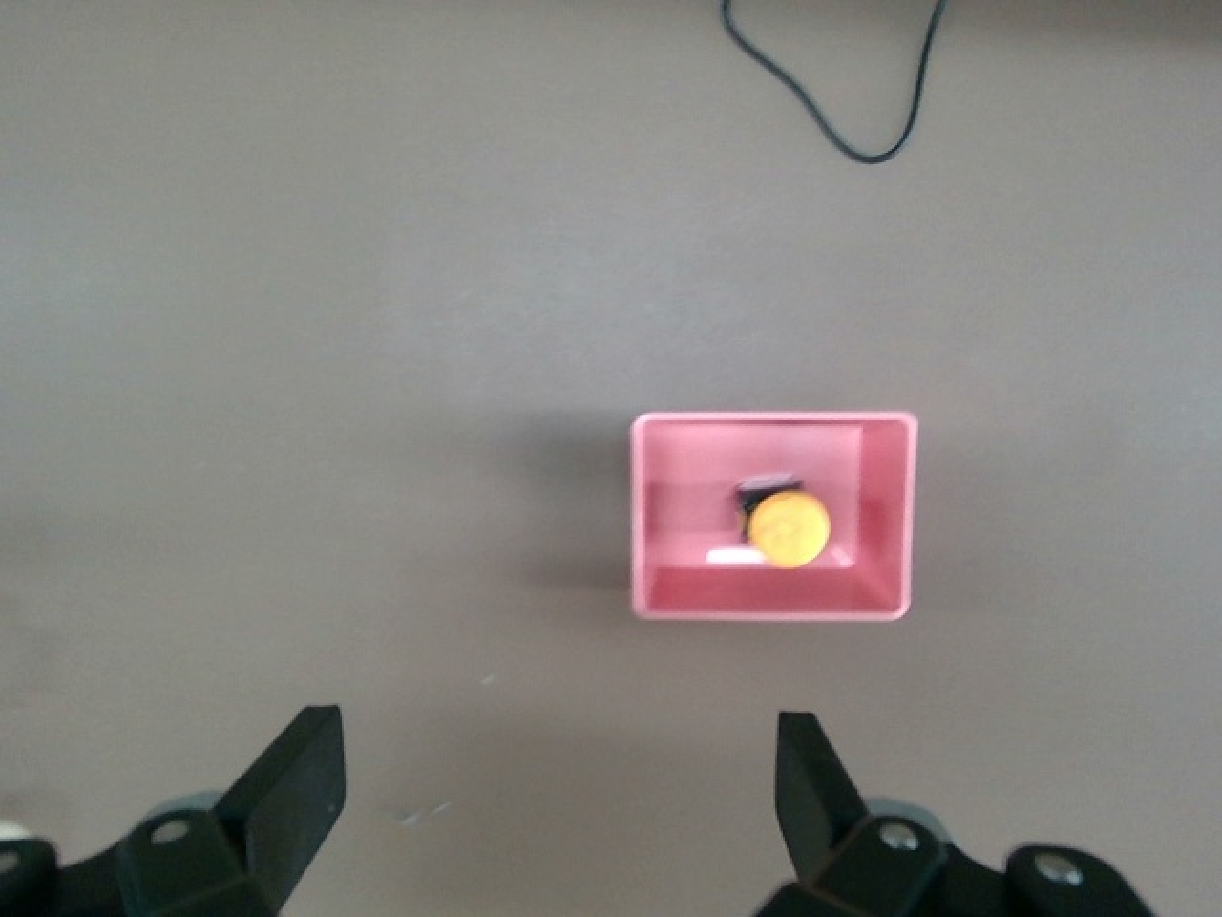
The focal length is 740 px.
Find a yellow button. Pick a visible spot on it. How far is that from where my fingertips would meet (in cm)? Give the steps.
Where the fingertips would meet: pixel (567, 730), depth ≈ 16.4 cm
Yellow button: pixel (787, 526), depth ≈ 37.0 cm
Forward = object depth - fingertip depth = 37.0 - 16.4 = 20.6 cm
Right of the fingertips ≈ 9.7 cm
Down from the fingertips ≈ -2.7 cm
Straight-line distance = sqrt(forward^2 + right^2 + down^2) = sqrt(20.6^2 + 9.7^2 + (-2.7)^2) = 22.9 cm
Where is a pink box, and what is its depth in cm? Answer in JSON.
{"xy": [854, 459], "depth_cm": 44.7}
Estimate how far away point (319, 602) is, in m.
0.474
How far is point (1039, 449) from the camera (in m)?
0.444
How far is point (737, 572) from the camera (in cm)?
45.6
